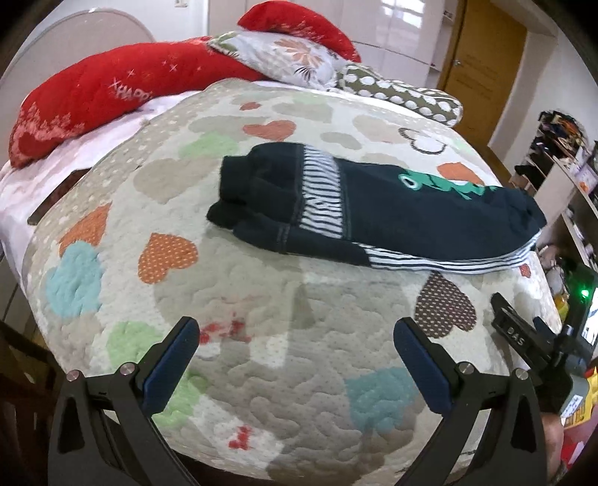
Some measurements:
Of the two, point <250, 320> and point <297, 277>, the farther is point <297, 277>.
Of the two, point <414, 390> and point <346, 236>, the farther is point <346, 236>.
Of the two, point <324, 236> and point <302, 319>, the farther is point <324, 236>.
